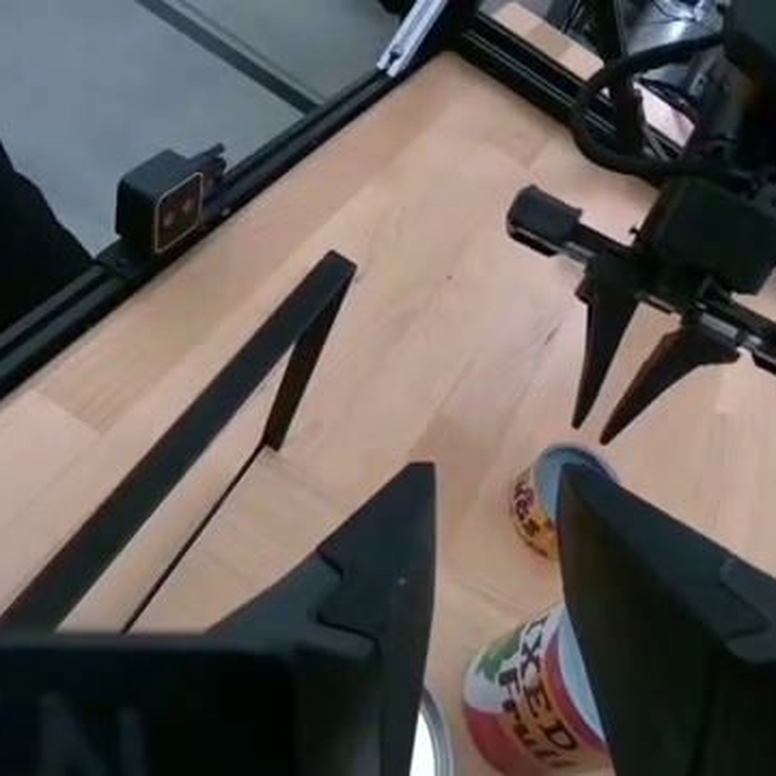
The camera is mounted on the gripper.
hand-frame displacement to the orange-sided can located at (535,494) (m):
right 0.051, down 0.146, forward 0.263
